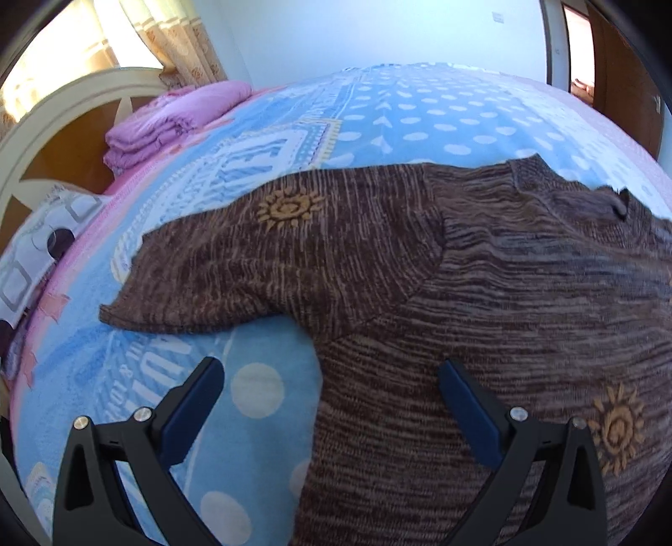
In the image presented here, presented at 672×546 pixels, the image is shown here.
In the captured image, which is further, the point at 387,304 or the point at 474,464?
the point at 387,304

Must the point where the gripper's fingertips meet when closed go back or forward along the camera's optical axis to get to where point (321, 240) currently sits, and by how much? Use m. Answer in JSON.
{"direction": "forward", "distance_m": 0.035}

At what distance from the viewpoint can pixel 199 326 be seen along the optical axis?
0.144 meters

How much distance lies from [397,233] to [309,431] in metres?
0.124

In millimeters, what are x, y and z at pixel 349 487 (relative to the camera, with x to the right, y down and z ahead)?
(9, 81, 80)

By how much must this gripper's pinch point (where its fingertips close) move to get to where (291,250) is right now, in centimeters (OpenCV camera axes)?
(-2.4, -5.8, 3.5)

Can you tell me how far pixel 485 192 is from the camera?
0.158 meters

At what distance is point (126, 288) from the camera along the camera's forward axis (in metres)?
0.189

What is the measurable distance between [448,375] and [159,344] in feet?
0.576

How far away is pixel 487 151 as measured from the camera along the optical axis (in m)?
0.207

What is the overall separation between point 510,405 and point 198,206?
0.324 meters

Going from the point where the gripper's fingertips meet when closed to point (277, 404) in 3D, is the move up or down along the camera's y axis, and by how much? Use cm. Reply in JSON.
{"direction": "down", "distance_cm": 2.1}

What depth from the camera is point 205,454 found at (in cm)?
9.8

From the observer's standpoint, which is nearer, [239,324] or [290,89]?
[239,324]

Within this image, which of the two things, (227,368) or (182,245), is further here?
(182,245)

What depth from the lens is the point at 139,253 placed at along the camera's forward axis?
22.0 centimetres

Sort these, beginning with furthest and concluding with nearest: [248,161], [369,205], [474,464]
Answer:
[248,161], [369,205], [474,464]

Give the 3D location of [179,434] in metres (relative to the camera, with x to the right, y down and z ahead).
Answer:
(-0.049, 0.049, 0.063)

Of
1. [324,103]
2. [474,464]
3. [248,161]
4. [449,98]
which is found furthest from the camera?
[324,103]

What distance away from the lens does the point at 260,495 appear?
83 millimetres

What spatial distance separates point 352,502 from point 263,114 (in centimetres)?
63.7

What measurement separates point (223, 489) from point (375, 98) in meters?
0.542

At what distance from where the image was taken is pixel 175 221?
0.237 m

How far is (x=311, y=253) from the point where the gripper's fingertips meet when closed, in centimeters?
6.3

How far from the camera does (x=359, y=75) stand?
0.627m

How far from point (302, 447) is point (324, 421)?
0.053 feet

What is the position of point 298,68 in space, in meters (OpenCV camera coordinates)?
(-0.236, -1.727, 1.480)
